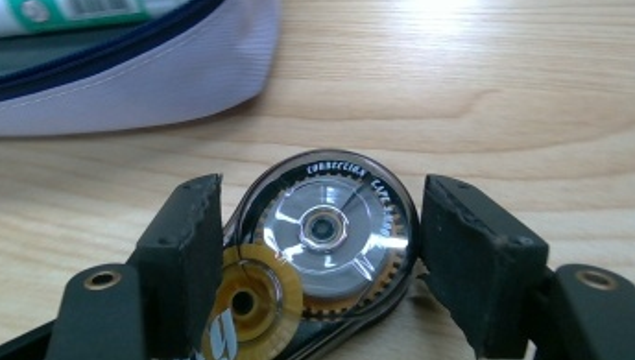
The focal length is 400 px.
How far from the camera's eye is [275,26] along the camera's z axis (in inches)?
5.80

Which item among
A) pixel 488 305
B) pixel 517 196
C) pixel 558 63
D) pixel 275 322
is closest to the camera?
pixel 488 305

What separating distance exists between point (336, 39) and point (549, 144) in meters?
0.085

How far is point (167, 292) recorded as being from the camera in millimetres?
64

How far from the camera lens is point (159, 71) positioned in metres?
0.111

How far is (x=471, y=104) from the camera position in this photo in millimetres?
139

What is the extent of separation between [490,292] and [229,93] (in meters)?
0.096

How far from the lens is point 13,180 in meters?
0.138

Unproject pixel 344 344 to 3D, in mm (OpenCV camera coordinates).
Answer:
(7, 42, 103)

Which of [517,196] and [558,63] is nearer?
[517,196]

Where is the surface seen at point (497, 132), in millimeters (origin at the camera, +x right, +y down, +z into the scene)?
(57, -15, 132)

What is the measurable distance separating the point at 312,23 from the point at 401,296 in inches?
4.64

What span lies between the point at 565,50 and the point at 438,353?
0.115 meters

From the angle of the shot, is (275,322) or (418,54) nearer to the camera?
(275,322)

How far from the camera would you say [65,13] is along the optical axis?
155mm

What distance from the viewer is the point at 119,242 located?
4.80 inches

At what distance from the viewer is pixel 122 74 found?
108 millimetres

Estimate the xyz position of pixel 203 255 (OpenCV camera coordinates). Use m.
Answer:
(-0.021, 0.014, 0.073)

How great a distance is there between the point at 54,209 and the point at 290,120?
3.42 inches

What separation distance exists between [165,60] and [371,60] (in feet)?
0.254

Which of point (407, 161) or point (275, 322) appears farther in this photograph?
point (407, 161)

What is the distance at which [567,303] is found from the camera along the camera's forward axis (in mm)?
60

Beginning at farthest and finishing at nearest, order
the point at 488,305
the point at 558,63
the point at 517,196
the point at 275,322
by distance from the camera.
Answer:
the point at 558,63
the point at 517,196
the point at 275,322
the point at 488,305
